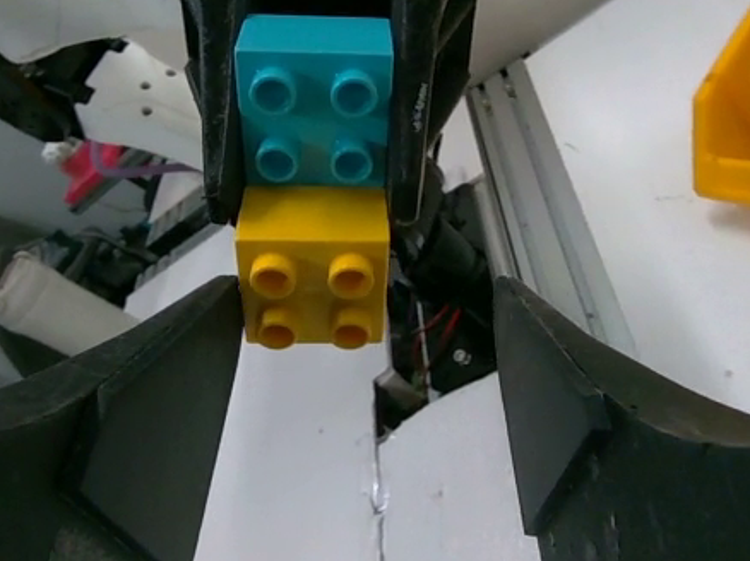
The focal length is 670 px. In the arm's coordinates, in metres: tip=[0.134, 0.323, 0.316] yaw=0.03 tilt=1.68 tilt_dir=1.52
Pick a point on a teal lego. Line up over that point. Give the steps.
Teal lego: at (314, 74)
Spot straight below the gripper: (365, 291)
Error right in the picture ≈ 0.020 m, after correcting for the viewing angle (in raw pixels, the point is left of the landing spot)
Error up in the picture ≈ 0.018 m
Picture right, in the arm's axes = (cos(yaw), sin(yaw)) = (cos(0.03), sin(0.03)) = (1.000, 0.030)
Picture up, in the arm's axes = (-sin(yaw), cos(yaw)) = (-0.030, 1.000)
Move = error right × picture right + error up × picture up = 0.020 × (1.000, 0.030) + 0.018 × (-0.030, 1.000) = (0.019, 0.019) m
New position = tip + move = (0.134, 0.323) + (0.019, 0.019) = (0.153, 0.342) m
Distance to move = √(0.019² + 0.019²) = 0.027 m
Lined up before moving (within 0.02 m)? 0.027 ≥ 0.02, so no
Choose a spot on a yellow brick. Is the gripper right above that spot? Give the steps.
Yellow brick: at (310, 243)
Spot straight below the gripper: (365, 291)
Error right in the picture ≈ 0.003 m
Error up in the picture ≈ -0.002 m
Picture right, in the arm's axes = (cos(yaw), sin(yaw)) = (cos(0.03), sin(0.03)) = (1.000, 0.030)
Picture up, in the arm's axes = (-sin(yaw), cos(yaw)) = (-0.030, 1.000)
Move = error right × picture right + error up × picture up = 0.003 × (1.000, 0.030) + (-0.002) × (-0.030, 1.000) = (0.003, -0.002) m
New position = tip + move = (0.134, 0.323) + (0.003, -0.002) = (0.137, 0.321) m
Distance to move = √(0.003² + (-0.002)²) = 0.004 m
Lined up (within 0.02 m)? 0.004 < 0.02, so yes
